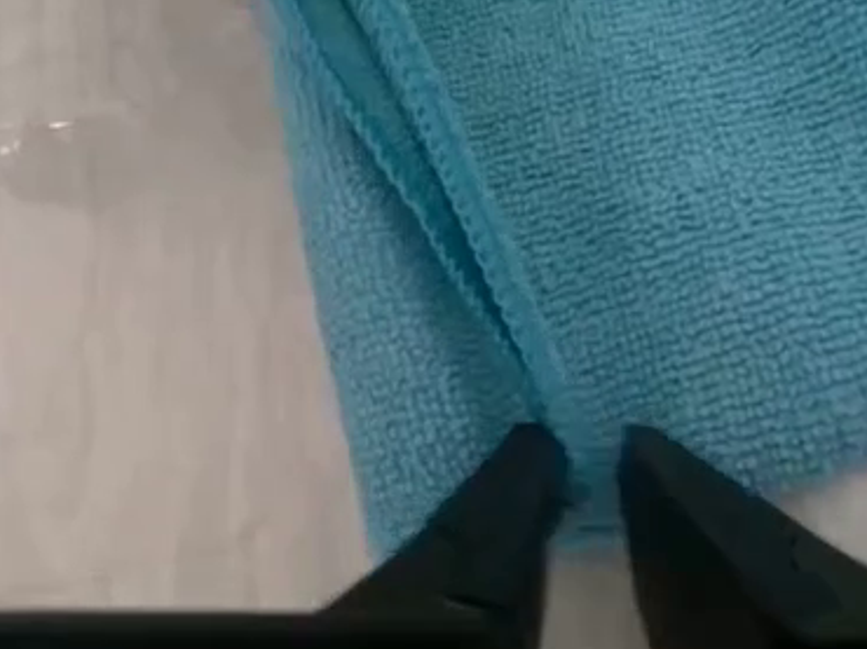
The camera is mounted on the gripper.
sideways offset the towel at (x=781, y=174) vs gripper
(Unit: inches) Return JSON. Use signs: + is right.
Answer:
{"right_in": 1.2}
How much farther forward along the approach axis is the towel than the fingertips in inches? Return JSON.
Answer:
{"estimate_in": 0.9}
For pointing straight at the towel, is the needed shift up or down in the camera frame? Return JSON.
Answer:
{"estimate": "up"}
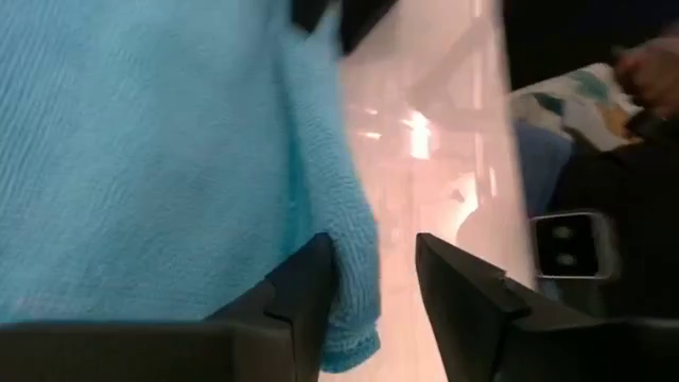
sideways offset the towel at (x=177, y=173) vs gripper
(Unit: inches) Return JSON. Use signs: + is right.
Answer:
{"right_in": -2.6}
How much farther forward along the approach axis is the towel than the fingertips in inches? Return JSON.
Answer:
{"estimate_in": 0.6}
For pointing straight at the towel, is the needed shift up or down in the camera frame? Return JSON.
Answer:
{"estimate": "up"}
